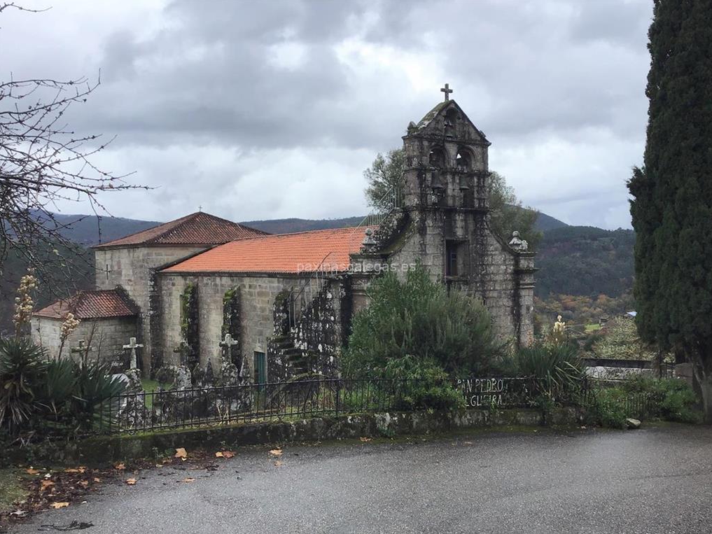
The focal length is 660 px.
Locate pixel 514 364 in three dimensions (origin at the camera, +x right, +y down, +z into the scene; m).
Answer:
(2.87, 1.76, 12.00)

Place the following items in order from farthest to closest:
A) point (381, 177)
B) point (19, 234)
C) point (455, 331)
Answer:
point (381, 177)
point (455, 331)
point (19, 234)

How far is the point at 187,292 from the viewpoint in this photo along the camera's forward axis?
82.9 feet

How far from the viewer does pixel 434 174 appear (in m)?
17.3

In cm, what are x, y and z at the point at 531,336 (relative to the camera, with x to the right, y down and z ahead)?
(494, 197, 1868)

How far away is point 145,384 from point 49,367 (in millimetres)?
19647

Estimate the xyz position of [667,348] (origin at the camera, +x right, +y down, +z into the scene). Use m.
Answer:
(7.22, 1.90, 15.34)

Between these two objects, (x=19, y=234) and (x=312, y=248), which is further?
(x=312, y=248)

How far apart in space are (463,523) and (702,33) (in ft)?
40.7

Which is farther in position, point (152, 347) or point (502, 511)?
point (152, 347)

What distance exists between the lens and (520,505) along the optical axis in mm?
7353

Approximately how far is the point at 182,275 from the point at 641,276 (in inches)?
691

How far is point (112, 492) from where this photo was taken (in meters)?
7.43

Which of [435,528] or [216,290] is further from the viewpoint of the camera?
[216,290]

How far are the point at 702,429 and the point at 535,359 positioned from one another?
12.2ft

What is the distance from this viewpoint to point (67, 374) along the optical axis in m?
8.46

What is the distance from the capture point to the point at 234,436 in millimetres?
9390

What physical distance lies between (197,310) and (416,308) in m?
15.1

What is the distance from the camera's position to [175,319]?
1089 inches

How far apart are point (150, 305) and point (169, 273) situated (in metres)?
1.79

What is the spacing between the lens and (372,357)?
12.0 metres

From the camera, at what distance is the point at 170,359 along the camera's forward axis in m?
28.3

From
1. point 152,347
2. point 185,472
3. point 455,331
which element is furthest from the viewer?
point 152,347
